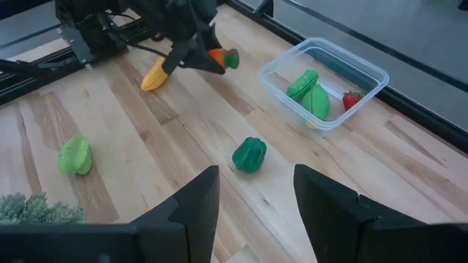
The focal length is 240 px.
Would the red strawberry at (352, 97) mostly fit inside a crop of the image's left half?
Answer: No
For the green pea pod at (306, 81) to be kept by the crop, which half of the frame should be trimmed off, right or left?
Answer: Left
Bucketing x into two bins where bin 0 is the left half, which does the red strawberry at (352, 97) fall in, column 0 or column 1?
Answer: Column 1
